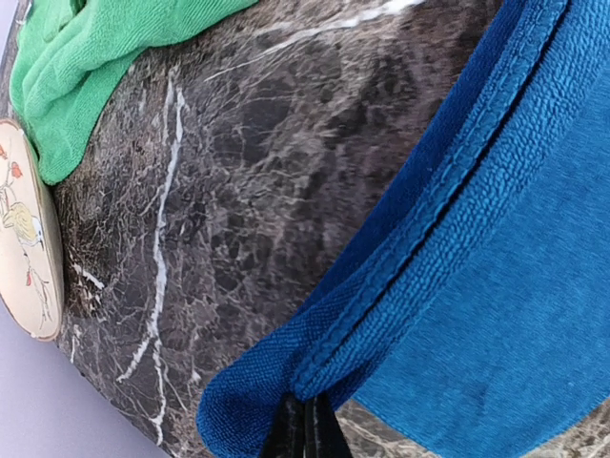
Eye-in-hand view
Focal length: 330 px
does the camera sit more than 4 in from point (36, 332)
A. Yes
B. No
A
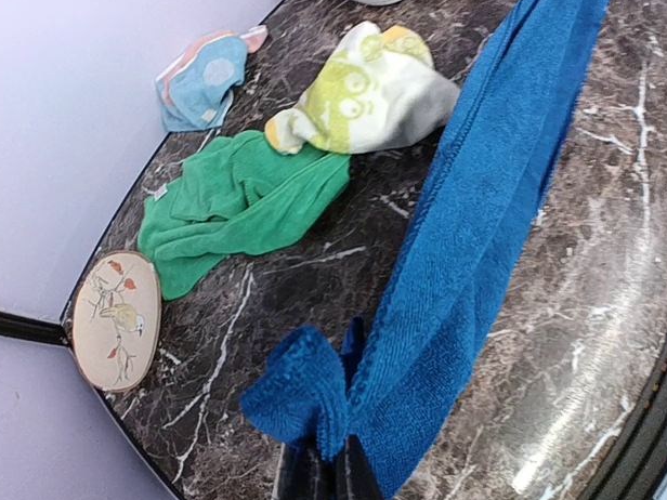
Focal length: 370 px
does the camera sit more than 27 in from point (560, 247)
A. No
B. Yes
A
